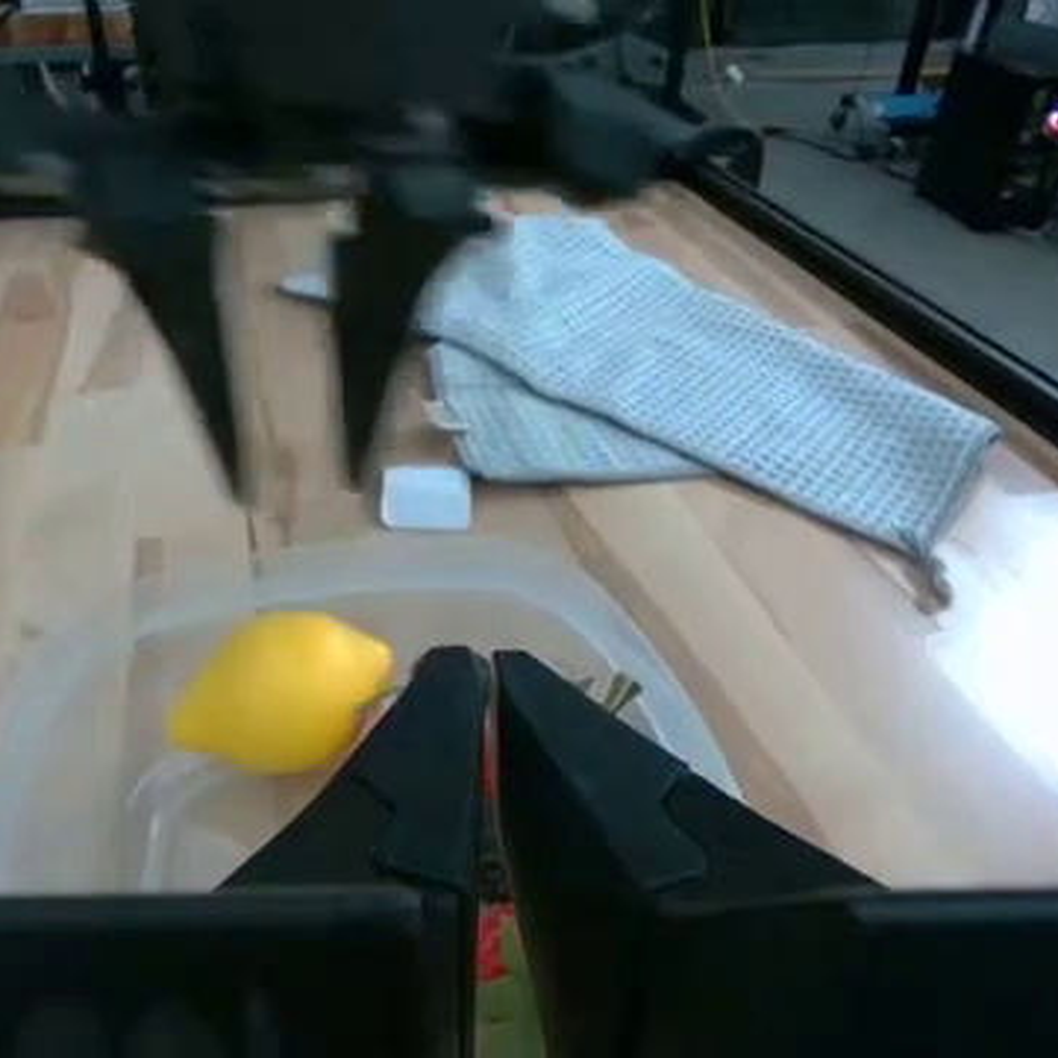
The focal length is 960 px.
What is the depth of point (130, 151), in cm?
20.9
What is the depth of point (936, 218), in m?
3.354
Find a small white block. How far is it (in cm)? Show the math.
Pixel: (424, 489)
Endpoints: (383, 498), (471, 498)
Apparent size = 471 - 383 = 88 px
Physical size ≈ 3.6 cm
Distance from the camera = focal length * physical size / apparent size = 960 * 3.6 / 88 = 39.3 cm
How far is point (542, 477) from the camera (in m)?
0.404
